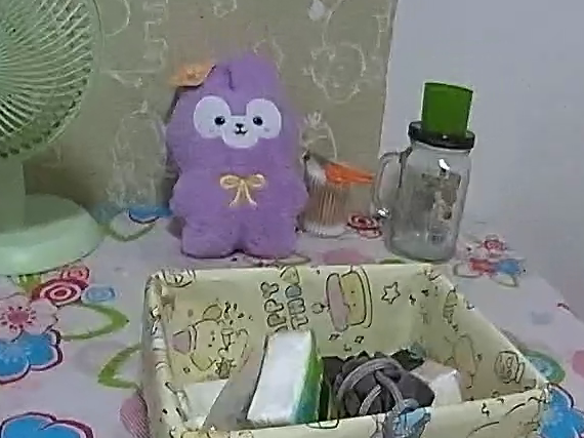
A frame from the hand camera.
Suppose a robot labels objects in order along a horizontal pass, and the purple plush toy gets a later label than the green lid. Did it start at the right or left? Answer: right
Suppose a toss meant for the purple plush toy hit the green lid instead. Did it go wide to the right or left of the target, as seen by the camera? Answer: right
